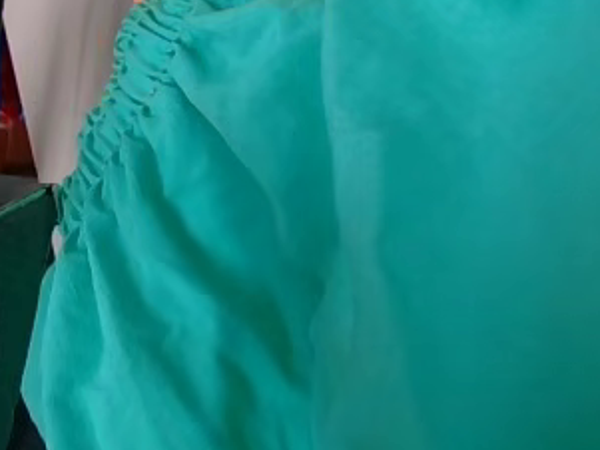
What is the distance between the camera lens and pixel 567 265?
86mm

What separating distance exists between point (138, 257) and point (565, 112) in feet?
0.234

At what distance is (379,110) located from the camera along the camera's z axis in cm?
9.6

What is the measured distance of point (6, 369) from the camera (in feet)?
0.282

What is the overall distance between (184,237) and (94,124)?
0.040m

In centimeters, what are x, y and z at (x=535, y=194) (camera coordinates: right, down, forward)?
(2.6, -0.4, 8.8)

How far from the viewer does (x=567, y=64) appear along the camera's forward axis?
86 mm

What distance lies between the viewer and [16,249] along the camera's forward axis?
8.9cm

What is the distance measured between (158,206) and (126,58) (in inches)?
1.42

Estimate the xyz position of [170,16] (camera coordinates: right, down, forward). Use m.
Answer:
(-0.023, -0.038, 0.139)

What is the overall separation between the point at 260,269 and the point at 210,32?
1.61 inches

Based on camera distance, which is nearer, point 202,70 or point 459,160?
point 459,160

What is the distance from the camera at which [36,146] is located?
0.349 m

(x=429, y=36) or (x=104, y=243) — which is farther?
(x=104, y=243)

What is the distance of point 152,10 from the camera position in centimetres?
14.4

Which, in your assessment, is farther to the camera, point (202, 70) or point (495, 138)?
point (202, 70)

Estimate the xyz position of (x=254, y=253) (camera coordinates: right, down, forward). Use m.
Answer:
(-0.007, 0.004, 0.116)

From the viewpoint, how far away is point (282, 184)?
0.369 ft

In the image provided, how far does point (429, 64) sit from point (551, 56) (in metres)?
0.014

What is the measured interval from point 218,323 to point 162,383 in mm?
12

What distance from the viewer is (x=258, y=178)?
116 mm
